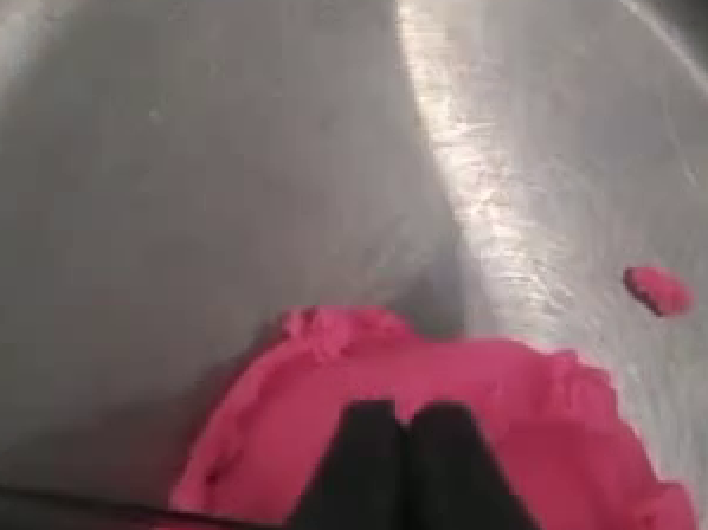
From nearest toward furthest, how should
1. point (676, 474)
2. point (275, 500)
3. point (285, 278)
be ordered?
point (275, 500), point (285, 278), point (676, 474)

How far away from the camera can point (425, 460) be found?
0.335 feet

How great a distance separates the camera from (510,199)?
217 mm

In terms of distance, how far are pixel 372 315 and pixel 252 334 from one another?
0.021 m

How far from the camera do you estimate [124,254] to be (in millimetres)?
168

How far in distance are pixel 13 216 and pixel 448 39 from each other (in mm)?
94

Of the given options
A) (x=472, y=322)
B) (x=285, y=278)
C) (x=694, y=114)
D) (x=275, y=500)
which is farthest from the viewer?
(x=694, y=114)

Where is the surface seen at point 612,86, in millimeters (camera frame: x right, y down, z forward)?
(55, -38, 243)

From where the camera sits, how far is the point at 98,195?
167mm

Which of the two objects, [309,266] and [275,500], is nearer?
[275,500]

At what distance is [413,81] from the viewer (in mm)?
208

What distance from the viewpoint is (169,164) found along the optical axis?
0.575 feet

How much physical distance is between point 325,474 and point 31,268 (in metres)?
0.073

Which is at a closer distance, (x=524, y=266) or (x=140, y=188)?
(x=140, y=188)

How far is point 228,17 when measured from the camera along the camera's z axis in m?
0.187

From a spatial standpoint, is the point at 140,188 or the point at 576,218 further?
the point at 576,218

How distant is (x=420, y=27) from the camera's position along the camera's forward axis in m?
0.213

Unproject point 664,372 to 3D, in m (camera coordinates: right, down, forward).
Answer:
(0.062, 0.021, 0.233)

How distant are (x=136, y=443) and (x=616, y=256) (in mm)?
111

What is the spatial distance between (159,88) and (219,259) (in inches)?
1.08

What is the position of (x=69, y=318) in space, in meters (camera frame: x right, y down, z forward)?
(-0.039, 0.007, 0.161)

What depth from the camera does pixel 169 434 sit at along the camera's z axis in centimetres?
16.6
